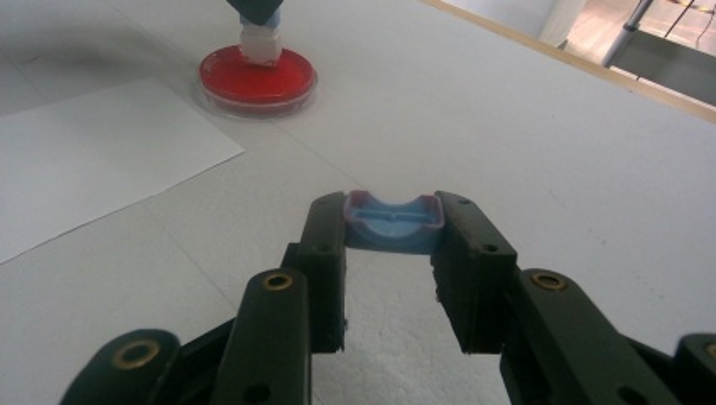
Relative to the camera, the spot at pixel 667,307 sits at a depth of 17.4 cm.
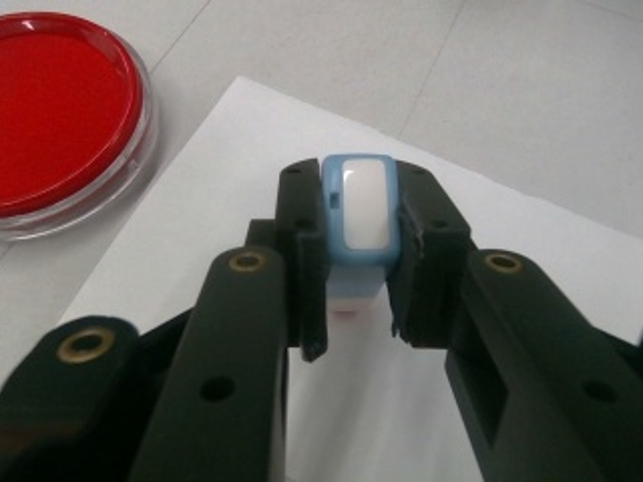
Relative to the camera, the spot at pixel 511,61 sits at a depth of 16.4 cm.
